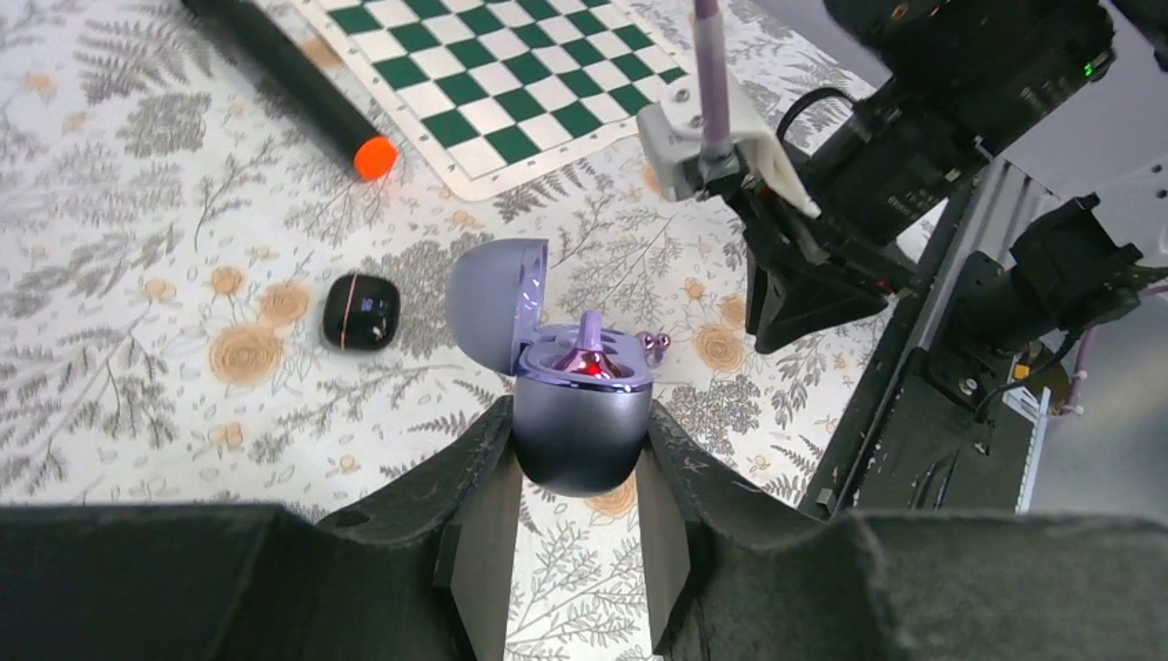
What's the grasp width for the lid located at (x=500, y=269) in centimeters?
1.8 cm
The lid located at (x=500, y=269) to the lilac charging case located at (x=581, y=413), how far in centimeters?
3.1 cm
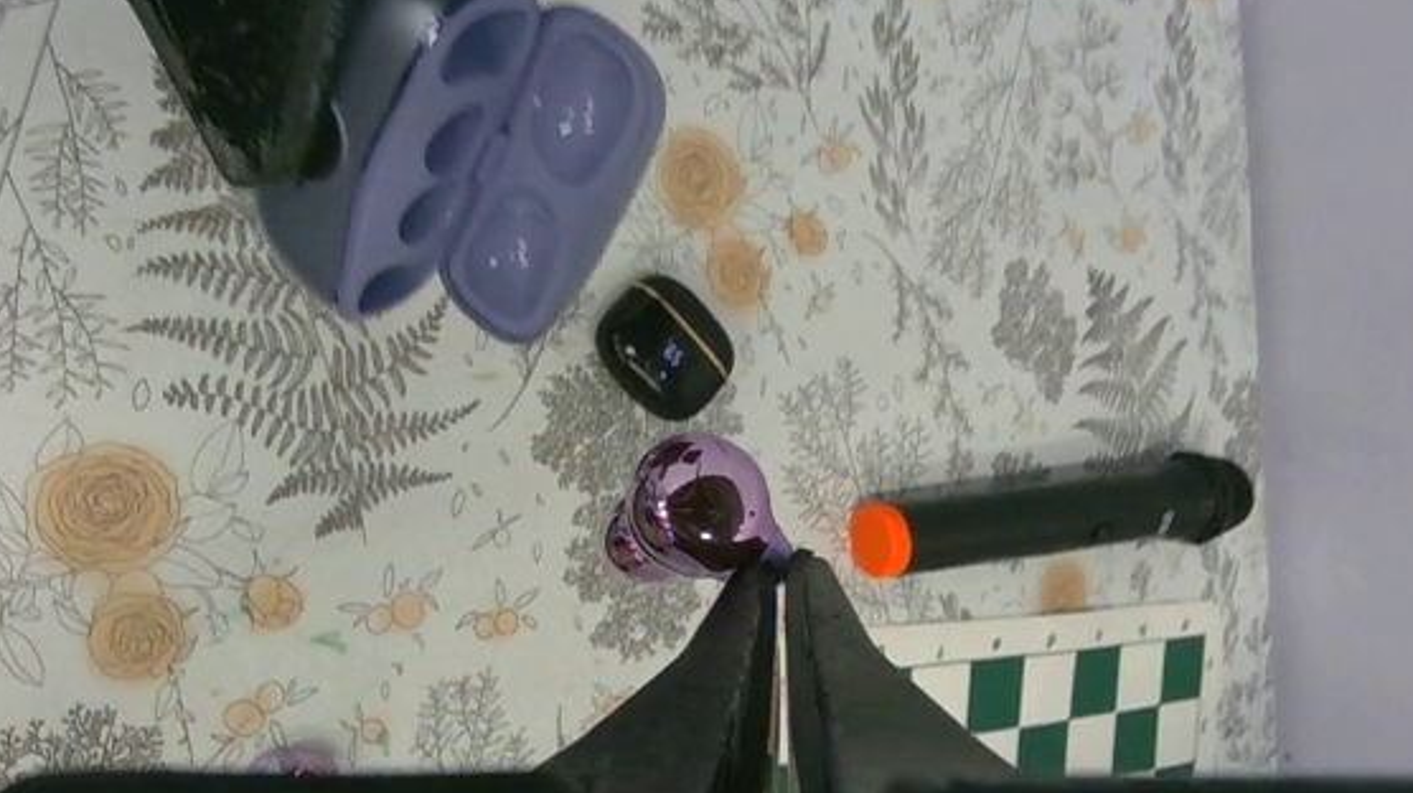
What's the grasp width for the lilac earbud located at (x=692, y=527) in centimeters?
2.0 cm
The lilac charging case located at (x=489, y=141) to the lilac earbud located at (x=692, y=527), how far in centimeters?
7.9 cm
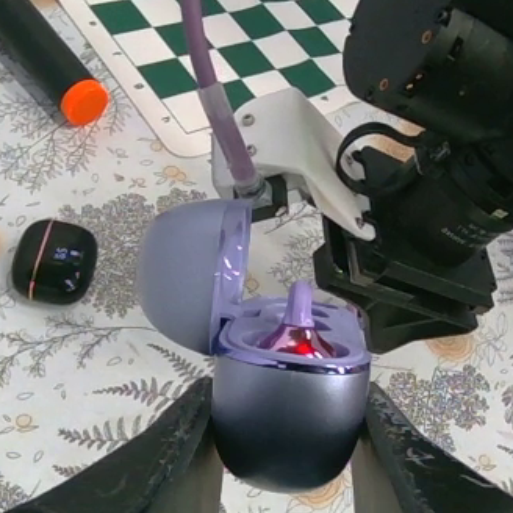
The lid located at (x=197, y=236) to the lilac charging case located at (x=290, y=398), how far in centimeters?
3.0 cm
